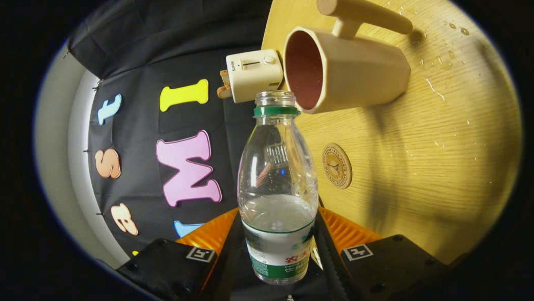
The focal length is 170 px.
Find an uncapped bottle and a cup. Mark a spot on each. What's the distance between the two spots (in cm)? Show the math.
Uncapped bottle: at (277, 191), depth ≈ 10.3 cm
Cup: at (343, 70), depth ≈ 11.0 cm
Difference across the image ≈ 10.9 cm
Depth difference = 11.0 − 10.3 = 0.7 cm
Straight-line distance = √(difference across the image² + depth difference²) = √(10.9² + 0.7²) = 10.9 cm
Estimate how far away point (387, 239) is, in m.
0.067
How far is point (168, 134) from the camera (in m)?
0.662
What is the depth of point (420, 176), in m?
0.151
